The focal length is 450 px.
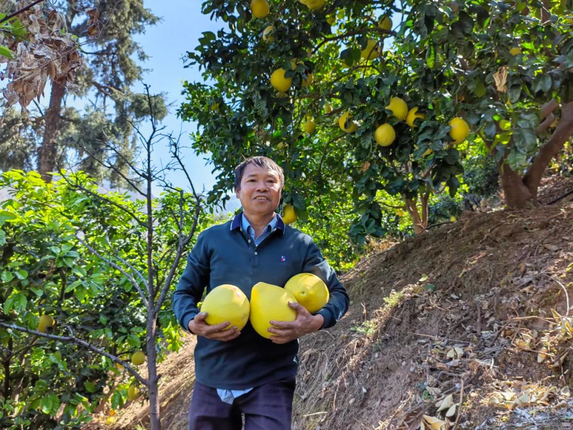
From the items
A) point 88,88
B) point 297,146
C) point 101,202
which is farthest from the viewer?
point 88,88

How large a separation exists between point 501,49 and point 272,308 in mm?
2027

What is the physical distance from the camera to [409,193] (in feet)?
11.5

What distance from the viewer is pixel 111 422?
5500 millimetres

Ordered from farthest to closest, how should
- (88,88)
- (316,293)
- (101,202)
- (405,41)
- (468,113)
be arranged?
(88,88) → (101,202) → (405,41) → (468,113) → (316,293)

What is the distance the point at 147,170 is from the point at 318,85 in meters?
3.22

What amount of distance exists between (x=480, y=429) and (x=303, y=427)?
138cm

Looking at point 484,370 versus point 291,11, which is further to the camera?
point 291,11

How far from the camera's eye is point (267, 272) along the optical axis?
71.0 inches

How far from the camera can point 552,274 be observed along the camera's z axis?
124 inches

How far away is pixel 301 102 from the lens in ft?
19.6

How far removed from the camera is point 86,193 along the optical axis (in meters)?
3.47

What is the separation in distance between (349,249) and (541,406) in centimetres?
640

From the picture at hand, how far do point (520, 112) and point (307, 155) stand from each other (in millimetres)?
2764

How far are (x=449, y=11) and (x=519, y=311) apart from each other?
1994 mm

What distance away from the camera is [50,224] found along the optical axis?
3.39m

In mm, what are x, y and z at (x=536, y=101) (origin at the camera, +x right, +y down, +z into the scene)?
(1327, -602, 2383)

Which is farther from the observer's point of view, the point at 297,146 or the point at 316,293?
the point at 297,146

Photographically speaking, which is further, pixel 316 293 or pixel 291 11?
pixel 291 11

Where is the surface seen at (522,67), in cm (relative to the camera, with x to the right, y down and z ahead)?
(127, -79, 241)

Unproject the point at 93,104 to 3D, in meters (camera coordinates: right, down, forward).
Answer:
(-6.10, -3.48, 14.18)

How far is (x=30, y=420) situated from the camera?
3.56 meters

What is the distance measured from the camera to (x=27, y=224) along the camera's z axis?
11.5 feet
